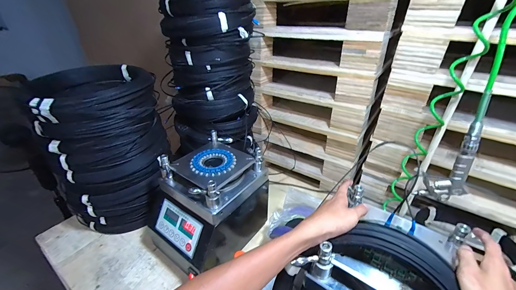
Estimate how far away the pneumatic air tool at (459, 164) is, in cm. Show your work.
Edges: (482, 122), (415, 194)
Actual size parallel to the image plane: about 19.4 cm
Apparent size = sqrt((482 - 415)^2 + (194 - 122)^2) = 98 px
Focal length: about 230 px
Distance = focal length * actual size / apparent size = 230 * 19.4 / 98 = 45.5 cm
